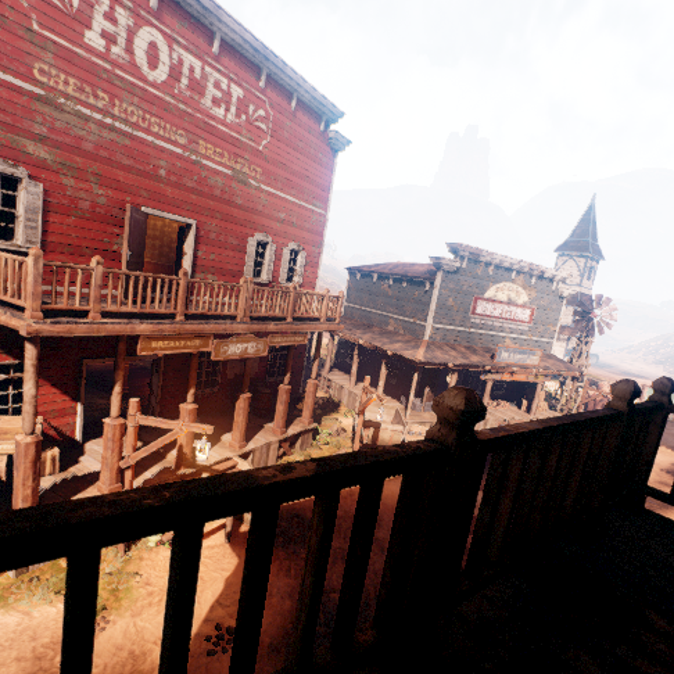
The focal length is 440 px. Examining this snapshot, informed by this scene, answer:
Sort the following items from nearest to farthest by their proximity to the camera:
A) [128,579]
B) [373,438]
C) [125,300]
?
1. [128,579]
2. [125,300]
3. [373,438]

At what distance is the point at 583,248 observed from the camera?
45722mm

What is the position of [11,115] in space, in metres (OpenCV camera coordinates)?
(-6.43, -4.34, 9.46)

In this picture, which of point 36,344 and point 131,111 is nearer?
point 36,344

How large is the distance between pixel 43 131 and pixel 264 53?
24.1 ft

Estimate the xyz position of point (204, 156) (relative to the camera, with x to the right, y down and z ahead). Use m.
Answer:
(-3.84, -5.23, 13.59)

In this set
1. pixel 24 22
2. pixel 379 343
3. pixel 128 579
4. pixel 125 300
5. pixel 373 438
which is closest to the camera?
pixel 128 579

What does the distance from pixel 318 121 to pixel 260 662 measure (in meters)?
17.4

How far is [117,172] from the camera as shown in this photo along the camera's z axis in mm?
11441

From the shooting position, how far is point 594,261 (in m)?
46.8

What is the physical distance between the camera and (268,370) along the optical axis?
59.9 feet

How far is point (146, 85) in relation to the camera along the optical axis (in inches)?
461

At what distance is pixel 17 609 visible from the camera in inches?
295

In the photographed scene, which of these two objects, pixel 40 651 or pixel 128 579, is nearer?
pixel 40 651

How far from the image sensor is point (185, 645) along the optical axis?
99cm

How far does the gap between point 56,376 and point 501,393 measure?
20.8 meters

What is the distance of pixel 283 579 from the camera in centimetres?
915

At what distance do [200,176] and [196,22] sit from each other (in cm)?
378

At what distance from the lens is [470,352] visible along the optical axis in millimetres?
21155

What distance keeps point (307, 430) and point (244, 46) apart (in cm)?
1229

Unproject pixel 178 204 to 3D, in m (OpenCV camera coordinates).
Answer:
(-4.46, -3.69, 13.10)

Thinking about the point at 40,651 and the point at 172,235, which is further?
the point at 172,235

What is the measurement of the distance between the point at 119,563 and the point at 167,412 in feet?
19.0
